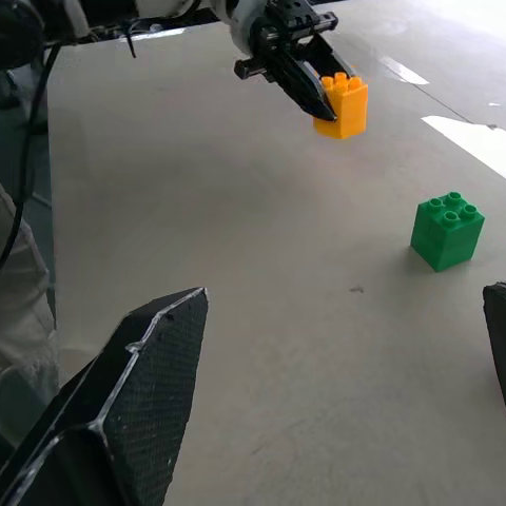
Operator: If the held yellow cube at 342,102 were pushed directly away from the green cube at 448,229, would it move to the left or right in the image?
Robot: Left.
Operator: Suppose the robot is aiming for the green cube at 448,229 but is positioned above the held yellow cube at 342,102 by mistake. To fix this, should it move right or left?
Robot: Right.
